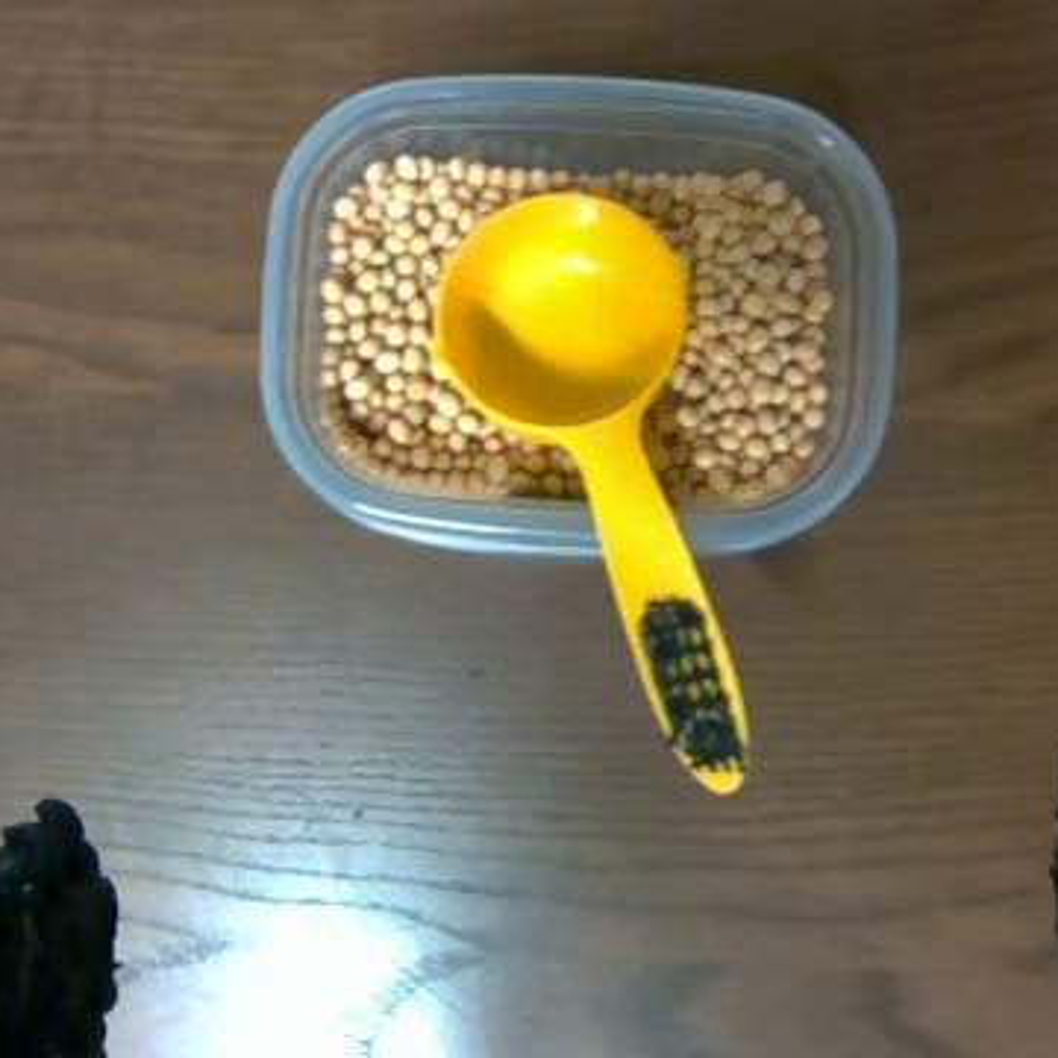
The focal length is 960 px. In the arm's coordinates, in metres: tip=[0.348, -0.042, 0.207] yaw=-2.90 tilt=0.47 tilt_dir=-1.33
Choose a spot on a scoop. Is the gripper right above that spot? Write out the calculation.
Scoop: pixel (562, 295)
Spot straight below the gripper: (549, 660)
Gap right in the picture ~ 0.003 m
Gap up in the picture ~ 0.103 m
Picture right, in the arm's axes = (cos(yaw), sin(yaw)) = (cos(-2.90), sin(-2.90)) = (-0.971, -0.239)
Picture up, in the arm's axes = (-sin(yaw), cos(yaw)) = (0.239, -0.971)
Move = gap right * picture right + gap up * picture up = 0.003 * (-0.971, -0.239) + 0.103 * (0.239, -0.971) = (0.022, -0.101) m
New position = tip + move = (0.348, -0.042) + (0.022, -0.101) = (0.370, -0.143) m
Distance to move = sqrt(0.022**2 + (-0.101)**2) = 0.103 m
Lined up (within 0.02 m)? 0.103 >= 0.02, so no
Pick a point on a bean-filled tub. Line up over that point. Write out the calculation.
Bean-filled tub: pixel (859, 295)
Spot straight below the gripper: (549, 660)
Gap right in the picture ~ 0.079 m
Gap up in the picture ~ 0.100 m
Picture right, in the arm's axes = (cos(yaw), sin(yaw)) = (cos(-2.90), sin(-2.90)) = (-0.971, -0.239)
Picture up, in the arm's axes = (-sin(yaw), cos(yaw)) = (0.239, -0.971)
Move = gap right * picture right + gap up * picture up = 0.079 * (-0.971, -0.239) + 0.100 * (0.239, -0.971) = (-0.053, -0.116) m
New position = tip + move = (0.348, -0.042) + (-0.053, -0.116) = (0.295, -0.158) m
Distance to move = sqrt((-0.053)**2 + (-0.116)**2) = 0.128 m
Already lined up (within 0.02 m)? 0.128 >= 0.02, so no
